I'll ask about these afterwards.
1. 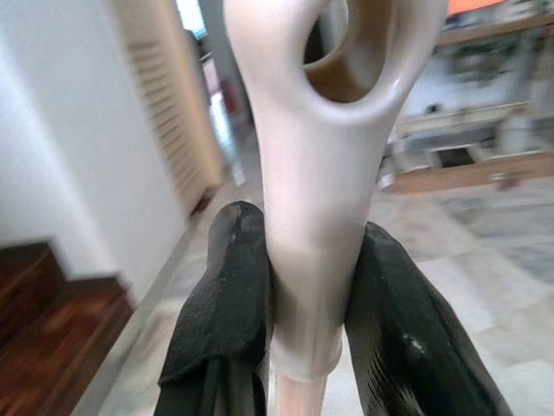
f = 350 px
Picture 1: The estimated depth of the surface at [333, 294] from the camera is 78 mm.
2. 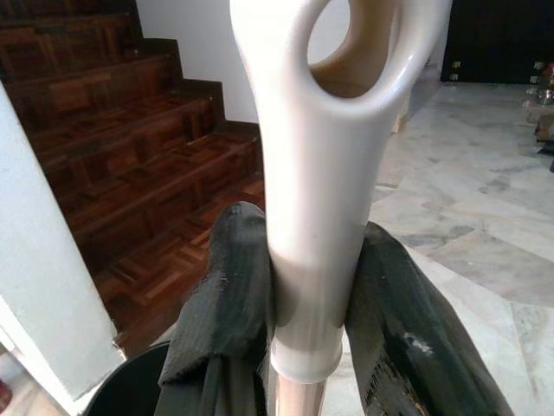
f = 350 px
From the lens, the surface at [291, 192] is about 63 mm away.
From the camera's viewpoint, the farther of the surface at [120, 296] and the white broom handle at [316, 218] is the surface at [120, 296].
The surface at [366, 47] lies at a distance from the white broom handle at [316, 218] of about 32 mm.
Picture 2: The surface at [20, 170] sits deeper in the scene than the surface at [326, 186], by 533 mm.
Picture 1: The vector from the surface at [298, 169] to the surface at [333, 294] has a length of 33 mm.
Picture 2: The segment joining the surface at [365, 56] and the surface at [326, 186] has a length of 25 mm.
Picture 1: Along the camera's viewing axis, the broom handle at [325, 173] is 60 mm out.
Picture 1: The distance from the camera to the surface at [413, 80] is 61 mm.
